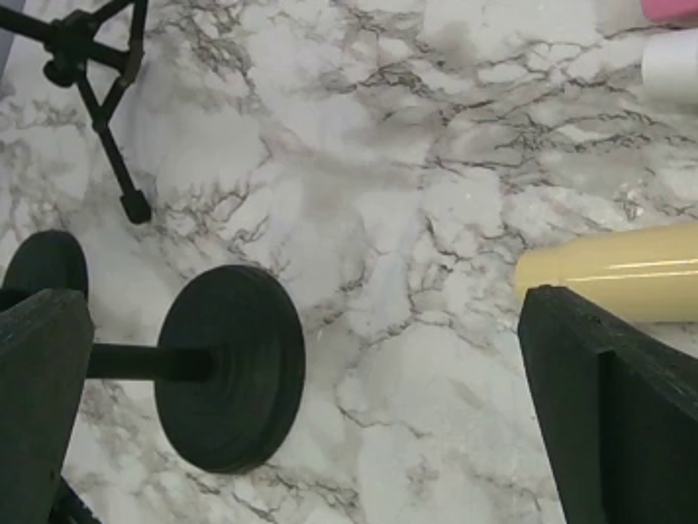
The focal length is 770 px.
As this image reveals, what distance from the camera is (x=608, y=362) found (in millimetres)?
103

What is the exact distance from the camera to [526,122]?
323 mm

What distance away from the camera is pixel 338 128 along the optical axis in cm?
39.6

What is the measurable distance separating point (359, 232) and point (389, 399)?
81mm

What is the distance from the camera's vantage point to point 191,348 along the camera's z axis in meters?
0.419

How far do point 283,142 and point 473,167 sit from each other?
12.7cm

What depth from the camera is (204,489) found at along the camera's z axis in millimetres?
424

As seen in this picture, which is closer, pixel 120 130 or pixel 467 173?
pixel 467 173

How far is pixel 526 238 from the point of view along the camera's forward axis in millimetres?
316

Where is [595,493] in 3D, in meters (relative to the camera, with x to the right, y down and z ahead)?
(0.035, 0.033, 0.112)

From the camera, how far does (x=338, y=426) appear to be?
1.209 ft

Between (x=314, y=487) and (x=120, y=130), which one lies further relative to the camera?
(x=120, y=130)

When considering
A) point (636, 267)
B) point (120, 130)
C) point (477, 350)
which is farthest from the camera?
point (120, 130)

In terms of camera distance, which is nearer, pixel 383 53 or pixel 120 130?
pixel 383 53

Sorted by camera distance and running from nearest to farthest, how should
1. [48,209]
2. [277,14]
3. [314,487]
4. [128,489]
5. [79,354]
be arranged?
[79,354], [314,487], [277,14], [128,489], [48,209]

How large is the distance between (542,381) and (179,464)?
1.127 feet

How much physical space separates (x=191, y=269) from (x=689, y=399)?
396 millimetres

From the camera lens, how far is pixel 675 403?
0.087 metres

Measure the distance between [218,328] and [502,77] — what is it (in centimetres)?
19.4

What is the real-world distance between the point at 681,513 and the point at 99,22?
1.650 ft

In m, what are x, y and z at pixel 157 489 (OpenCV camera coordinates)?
(-0.111, 0.131, 0.452)

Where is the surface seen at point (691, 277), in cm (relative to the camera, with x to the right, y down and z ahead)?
(10.7, 0.5, 24.2)

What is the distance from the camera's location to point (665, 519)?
0.088 meters
